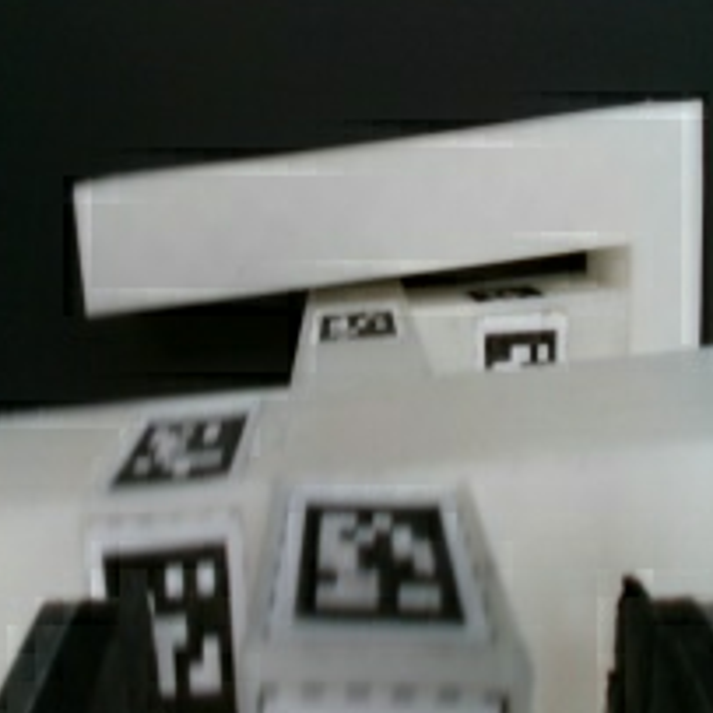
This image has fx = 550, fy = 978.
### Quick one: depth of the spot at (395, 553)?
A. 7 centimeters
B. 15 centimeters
A. 7 centimeters

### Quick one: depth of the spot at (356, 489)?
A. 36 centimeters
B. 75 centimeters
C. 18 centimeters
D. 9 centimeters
D. 9 centimeters

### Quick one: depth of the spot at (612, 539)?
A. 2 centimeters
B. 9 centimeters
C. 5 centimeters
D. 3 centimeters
B. 9 centimeters

